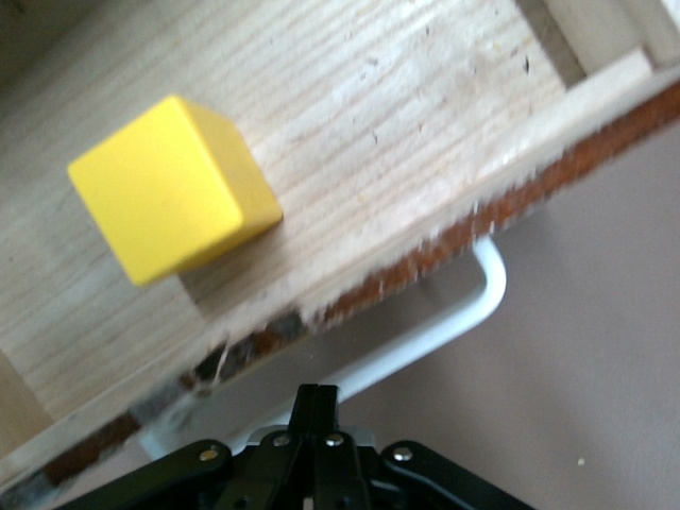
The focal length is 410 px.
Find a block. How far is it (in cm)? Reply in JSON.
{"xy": [173, 190], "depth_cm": 13.8}
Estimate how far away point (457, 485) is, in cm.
9.7
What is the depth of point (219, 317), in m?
0.198
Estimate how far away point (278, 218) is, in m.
0.181
